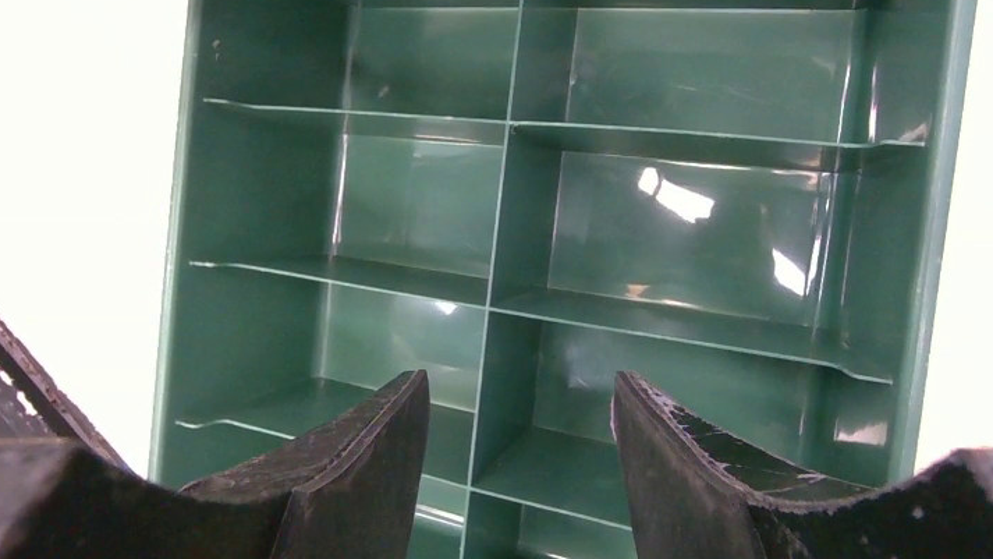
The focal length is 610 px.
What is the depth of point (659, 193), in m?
0.243
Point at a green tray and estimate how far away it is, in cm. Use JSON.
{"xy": [470, 176], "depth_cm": 26.9}
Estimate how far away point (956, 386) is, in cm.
21.2
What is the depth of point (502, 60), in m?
0.264
